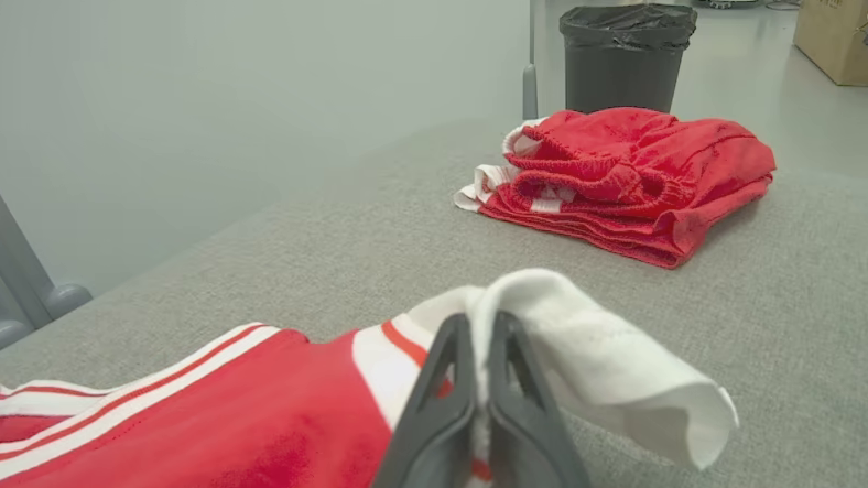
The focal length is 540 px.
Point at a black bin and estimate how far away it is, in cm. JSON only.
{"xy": [628, 40], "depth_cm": 105.7}
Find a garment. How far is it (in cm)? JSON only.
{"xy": [624, 177], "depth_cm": 30.5}
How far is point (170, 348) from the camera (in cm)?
26.7
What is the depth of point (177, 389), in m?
0.227
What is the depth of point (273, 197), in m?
0.749
